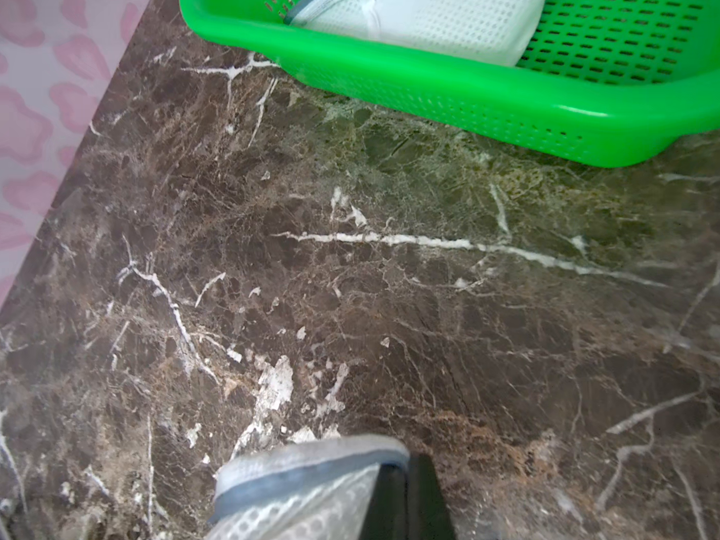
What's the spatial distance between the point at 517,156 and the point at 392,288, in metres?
0.117
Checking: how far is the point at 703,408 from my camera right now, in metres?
0.144
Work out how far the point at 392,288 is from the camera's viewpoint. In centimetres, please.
24.0
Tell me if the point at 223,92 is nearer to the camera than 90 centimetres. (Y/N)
Y
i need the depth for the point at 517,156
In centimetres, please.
21.8
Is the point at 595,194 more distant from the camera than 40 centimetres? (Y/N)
N
